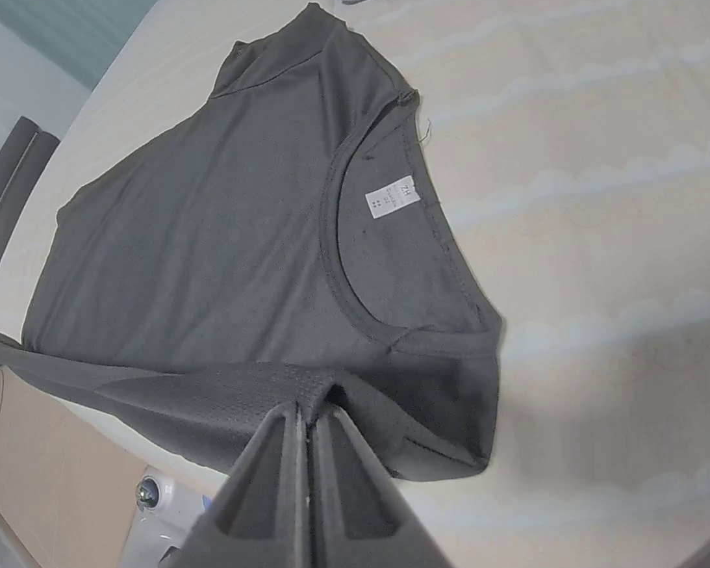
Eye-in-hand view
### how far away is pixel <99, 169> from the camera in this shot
457 mm, roughly.

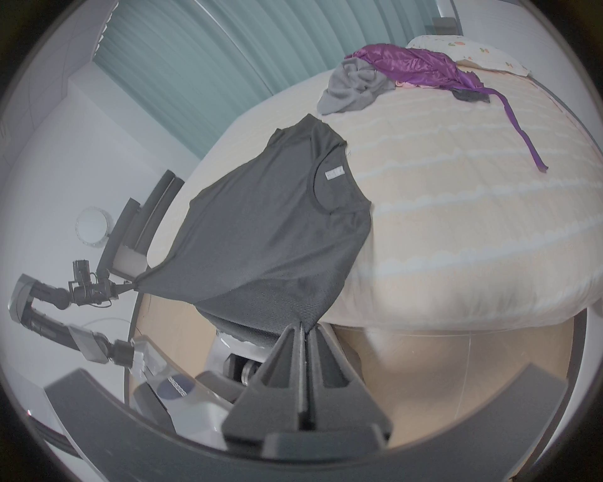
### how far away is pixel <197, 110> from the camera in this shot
1473 mm, roughly.

